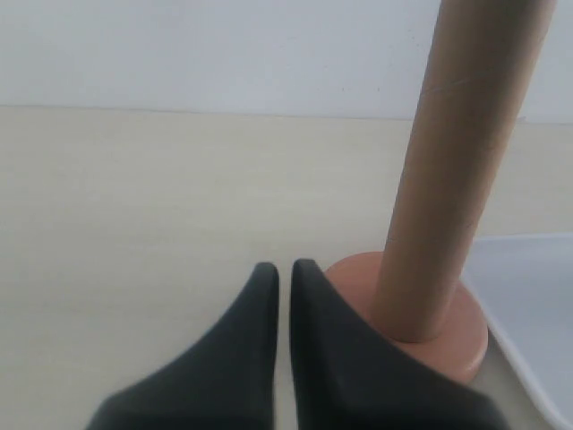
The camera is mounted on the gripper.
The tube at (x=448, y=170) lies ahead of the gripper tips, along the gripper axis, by 5in.
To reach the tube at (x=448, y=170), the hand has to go right.
